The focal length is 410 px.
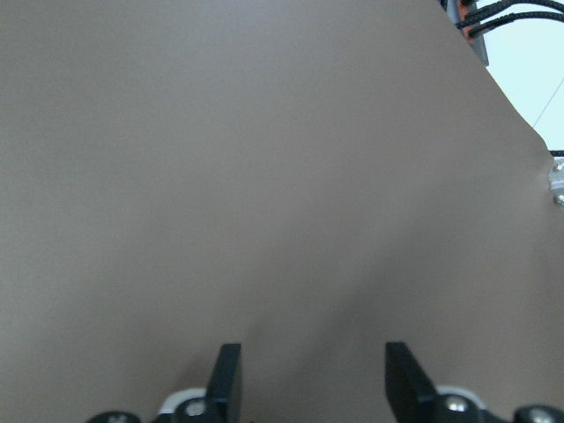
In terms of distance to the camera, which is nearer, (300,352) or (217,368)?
(217,368)

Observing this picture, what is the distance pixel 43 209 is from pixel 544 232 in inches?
13.44

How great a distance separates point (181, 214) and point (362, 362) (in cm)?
12.1

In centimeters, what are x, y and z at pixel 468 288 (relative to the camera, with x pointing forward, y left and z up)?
(26.9, -12.2, -4.9)

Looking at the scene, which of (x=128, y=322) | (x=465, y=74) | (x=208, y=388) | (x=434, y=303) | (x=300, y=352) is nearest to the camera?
(x=208, y=388)

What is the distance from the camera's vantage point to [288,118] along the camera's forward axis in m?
0.23

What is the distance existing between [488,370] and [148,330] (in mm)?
214

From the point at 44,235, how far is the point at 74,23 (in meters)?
0.10

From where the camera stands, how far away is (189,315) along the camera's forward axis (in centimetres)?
17.6

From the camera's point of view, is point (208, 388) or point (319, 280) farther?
point (319, 280)

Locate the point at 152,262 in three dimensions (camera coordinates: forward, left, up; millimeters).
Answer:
(174, 55, -20)

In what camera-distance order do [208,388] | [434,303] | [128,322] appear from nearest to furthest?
1. [208,388]
2. [128,322]
3. [434,303]

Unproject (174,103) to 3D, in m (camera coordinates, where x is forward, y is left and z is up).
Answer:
(0.196, 0.051, 0.053)

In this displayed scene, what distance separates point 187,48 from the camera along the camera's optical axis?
20.5cm

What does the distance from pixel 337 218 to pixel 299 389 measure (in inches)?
3.58

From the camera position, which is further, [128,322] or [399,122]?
[399,122]

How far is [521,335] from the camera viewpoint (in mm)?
284

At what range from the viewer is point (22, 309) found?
148 mm

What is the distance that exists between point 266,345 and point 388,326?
0.08 meters

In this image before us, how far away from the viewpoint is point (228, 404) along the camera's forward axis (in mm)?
116

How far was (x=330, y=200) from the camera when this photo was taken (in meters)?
0.23

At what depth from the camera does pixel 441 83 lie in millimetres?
295

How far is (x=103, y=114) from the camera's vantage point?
0.18 meters
